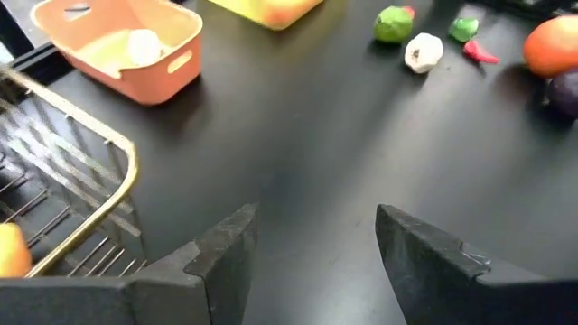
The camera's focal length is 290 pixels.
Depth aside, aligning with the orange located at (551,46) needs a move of 31.7 cm to the right and 7.2 cm up.
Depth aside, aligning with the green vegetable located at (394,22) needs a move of 12.4 cm to the right and 10.2 cm up.
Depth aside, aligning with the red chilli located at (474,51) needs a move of 24.5 cm to the right and 6.8 cm up.
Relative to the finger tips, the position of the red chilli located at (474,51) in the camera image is higher.
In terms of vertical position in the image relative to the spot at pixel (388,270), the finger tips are further up.
